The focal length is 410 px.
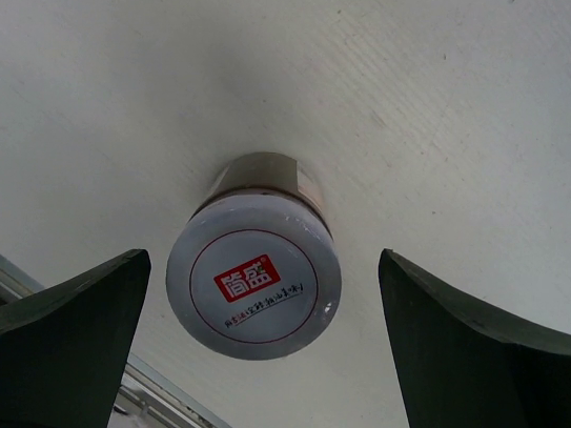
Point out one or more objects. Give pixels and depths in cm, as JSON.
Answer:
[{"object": "jar", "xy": [255, 283], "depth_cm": 13.8}, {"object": "lid", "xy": [261, 258], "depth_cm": 13.5}]

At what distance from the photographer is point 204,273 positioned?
5.43 inches

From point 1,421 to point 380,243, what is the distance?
0.196 m

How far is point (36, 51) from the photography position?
0.205 meters

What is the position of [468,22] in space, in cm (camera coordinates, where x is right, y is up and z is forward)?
(8.9, 9.3, 20.0)

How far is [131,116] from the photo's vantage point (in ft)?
0.706

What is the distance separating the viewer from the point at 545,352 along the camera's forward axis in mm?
63

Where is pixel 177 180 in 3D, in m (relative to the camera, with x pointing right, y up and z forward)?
(-0.060, 0.018, 0.226)

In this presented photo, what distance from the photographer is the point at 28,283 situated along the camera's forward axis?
0.248 meters

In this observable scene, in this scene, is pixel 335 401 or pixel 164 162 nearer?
pixel 164 162

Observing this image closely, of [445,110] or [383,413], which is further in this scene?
[383,413]

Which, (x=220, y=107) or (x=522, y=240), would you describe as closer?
(x=220, y=107)

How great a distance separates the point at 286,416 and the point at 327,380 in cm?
4.1

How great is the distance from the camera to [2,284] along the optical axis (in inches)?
9.85

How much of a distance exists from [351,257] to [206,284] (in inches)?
4.74

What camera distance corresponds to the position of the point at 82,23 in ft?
0.659

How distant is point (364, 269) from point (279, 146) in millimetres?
88

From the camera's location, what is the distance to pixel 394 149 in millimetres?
220
